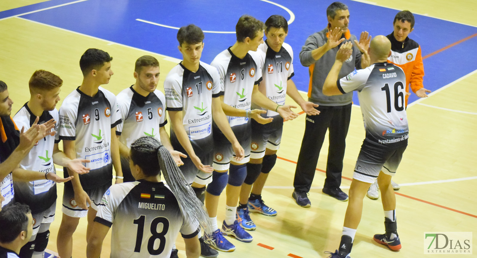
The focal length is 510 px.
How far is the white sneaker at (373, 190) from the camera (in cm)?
663.3
